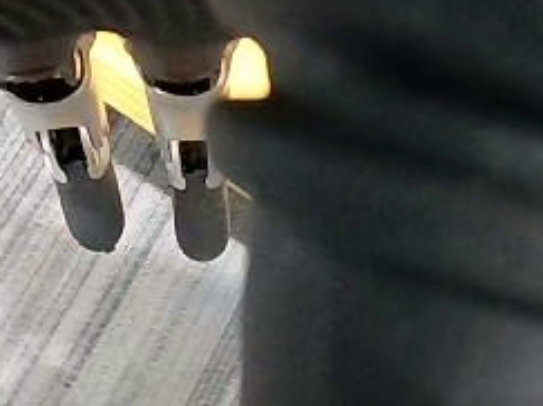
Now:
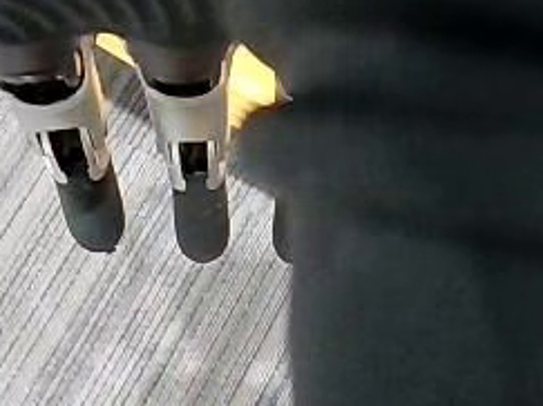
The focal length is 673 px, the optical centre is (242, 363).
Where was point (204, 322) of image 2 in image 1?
[15, 265]
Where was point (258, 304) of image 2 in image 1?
[72, 249]
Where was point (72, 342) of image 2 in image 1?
out of view
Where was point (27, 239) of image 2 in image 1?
out of view
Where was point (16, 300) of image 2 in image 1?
out of view
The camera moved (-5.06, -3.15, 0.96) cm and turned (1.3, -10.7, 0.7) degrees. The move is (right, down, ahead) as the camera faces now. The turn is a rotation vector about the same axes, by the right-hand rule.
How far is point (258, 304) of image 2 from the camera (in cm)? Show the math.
Match in image 1: (72, 249)
Lens distortion: small
Without the rotation = (72, 249) rotated by (-1.3, 10.7, -0.7) degrees = (200, 269)
Parallax in x = 200 − 258 = -58 px
Pixels from centre = 200 − 242 = -42 px
Depth = (focal length × move right − pixels from centre × move ahead) / parallax = (673 × (-5.06) − (-42) × 0.96) / (-58) = (-3405.38 − (-40.32)) / (-58) = -3365.06 / (-58) = 58.0 cm
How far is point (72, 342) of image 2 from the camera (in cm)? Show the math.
Match in image 1: out of view, so can't triangulate
Estimated depth ≈ 56.7 cm
